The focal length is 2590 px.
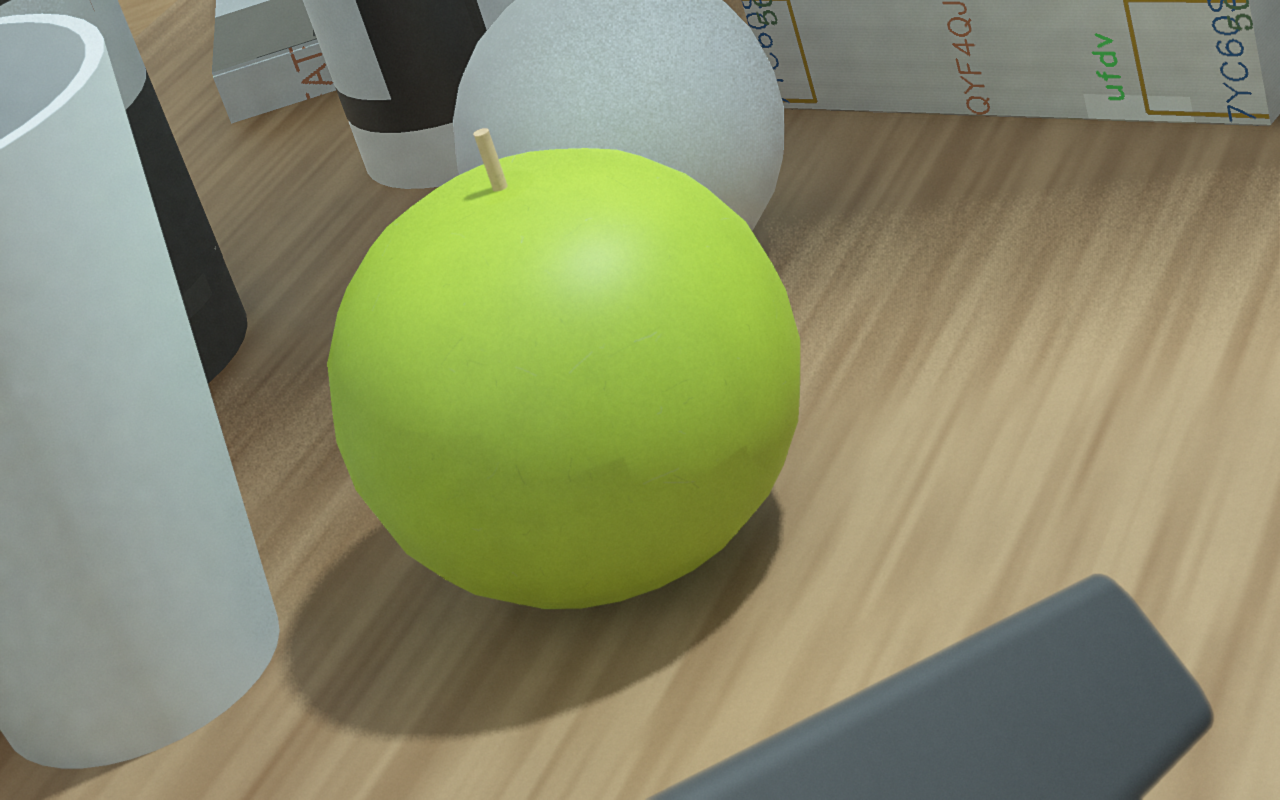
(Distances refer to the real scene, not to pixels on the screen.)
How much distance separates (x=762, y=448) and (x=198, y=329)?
0.178m

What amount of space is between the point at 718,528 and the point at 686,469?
0.058 feet

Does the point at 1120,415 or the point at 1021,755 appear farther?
the point at 1120,415

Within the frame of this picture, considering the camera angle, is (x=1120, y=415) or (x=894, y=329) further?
(x=894, y=329)

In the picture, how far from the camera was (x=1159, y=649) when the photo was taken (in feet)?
0.736

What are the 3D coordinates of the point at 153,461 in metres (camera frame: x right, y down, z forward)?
(-0.079, 0.010, 0.420)

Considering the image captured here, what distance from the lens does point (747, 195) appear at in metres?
0.506

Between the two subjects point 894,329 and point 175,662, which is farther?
point 894,329

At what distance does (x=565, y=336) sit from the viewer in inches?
15.61

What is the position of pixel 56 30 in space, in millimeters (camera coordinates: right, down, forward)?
(-96, -61, 427)

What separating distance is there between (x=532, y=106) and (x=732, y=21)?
0.149 feet

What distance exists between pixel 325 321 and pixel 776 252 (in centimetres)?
10.3

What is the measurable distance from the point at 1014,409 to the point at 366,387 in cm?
11.8

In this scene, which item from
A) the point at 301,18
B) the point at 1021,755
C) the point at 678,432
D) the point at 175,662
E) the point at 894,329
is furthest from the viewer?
the point at 301,18

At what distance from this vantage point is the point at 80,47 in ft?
1.381

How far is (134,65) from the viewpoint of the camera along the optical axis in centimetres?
53.8

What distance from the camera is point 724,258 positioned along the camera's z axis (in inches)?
16.24

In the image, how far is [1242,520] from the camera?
1.346ft

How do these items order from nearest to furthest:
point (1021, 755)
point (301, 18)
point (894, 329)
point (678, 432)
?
point (1021, 755)
point (678, 432)
point (894, 329)
point (301, 18)

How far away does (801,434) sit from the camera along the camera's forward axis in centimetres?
47.0

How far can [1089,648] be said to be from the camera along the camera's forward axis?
22.0 centimetres

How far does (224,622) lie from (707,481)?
0.299ft

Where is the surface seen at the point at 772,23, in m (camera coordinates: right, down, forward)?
(0.030, -0.084, 0.578)
